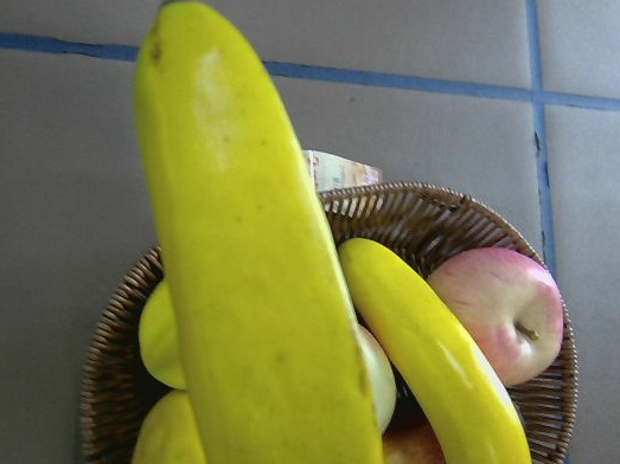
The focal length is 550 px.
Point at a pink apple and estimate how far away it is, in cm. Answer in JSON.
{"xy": [499, 292], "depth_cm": 30.3}
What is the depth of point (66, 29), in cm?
34.0
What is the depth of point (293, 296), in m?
0.132
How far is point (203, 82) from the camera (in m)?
0.150
